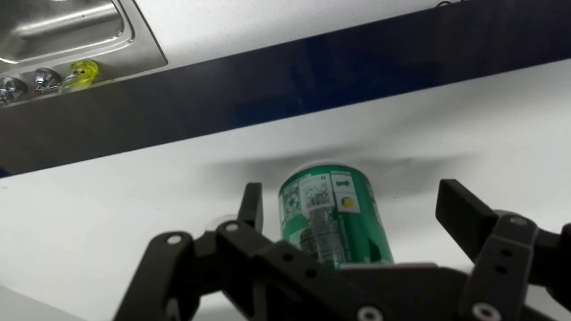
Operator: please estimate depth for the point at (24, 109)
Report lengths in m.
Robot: Its depth is about 0.219 metres.
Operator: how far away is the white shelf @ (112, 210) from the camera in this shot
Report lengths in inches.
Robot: Around 8.0 inches.
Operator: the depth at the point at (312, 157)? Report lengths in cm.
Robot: Its depth is about 17.9 centimetres.
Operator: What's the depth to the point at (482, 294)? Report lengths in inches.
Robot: Close to 2.9 inches.
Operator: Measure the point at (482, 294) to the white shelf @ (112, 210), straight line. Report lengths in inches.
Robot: Looks like 7.9 inches.
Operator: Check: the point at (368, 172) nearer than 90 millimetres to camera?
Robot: no
